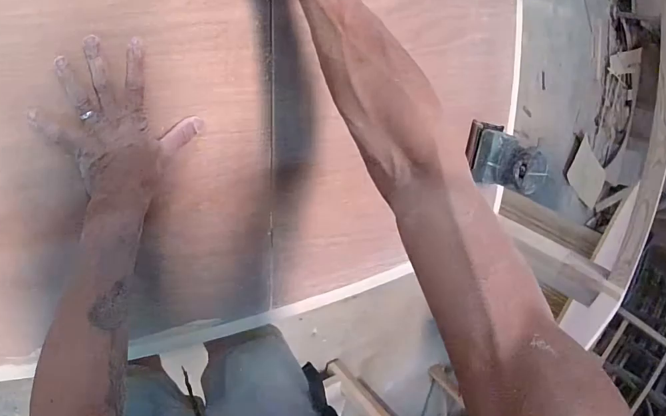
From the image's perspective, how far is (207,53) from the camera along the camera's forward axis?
0.386 m

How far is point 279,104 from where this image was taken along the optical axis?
46.2 cm

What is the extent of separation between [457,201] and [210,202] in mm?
299

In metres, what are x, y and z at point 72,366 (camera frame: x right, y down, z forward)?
(-0.162, 0.109, 0.211)

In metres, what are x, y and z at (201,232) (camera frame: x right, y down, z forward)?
(-0.153, 0.030, 0.461)

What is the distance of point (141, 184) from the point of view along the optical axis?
32.8 cm

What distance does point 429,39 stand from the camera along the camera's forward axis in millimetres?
548

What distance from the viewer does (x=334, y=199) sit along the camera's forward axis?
562 mm

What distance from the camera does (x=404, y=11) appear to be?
0.503m

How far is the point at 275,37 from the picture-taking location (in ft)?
1.405

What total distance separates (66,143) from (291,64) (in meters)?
0.264

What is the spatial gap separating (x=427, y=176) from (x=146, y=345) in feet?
1.434

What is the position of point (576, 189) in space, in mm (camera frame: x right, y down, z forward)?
(1822, -89, 2624)

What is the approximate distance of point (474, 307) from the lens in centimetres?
20.4

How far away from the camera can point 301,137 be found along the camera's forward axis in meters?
0.497

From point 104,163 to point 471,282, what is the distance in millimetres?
312
